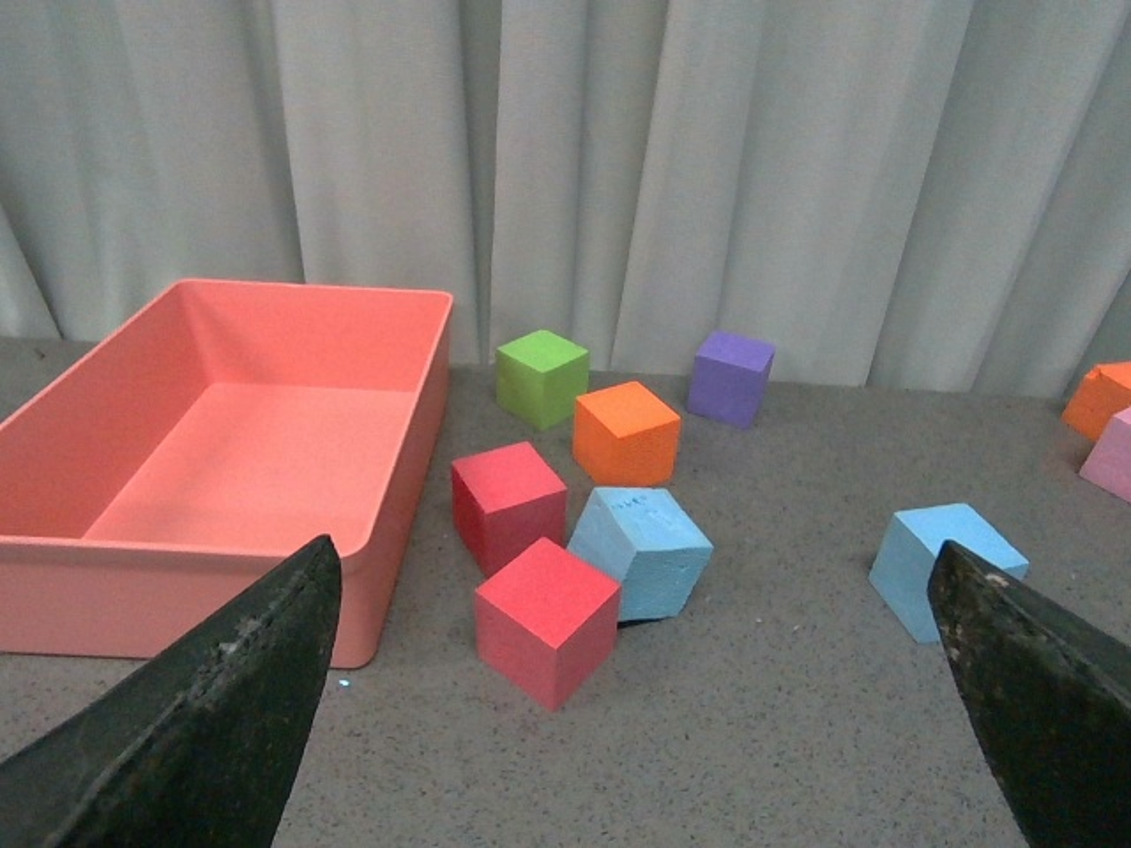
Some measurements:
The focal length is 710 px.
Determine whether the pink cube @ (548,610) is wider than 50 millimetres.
Yes
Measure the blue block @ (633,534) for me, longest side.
About 9.2 centimetres.
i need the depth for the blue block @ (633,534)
About 41.7 centimetres.
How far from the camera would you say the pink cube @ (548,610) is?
Close to 38.0 centimetres.
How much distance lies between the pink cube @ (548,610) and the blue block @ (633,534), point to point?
7.1 centimetres or so.
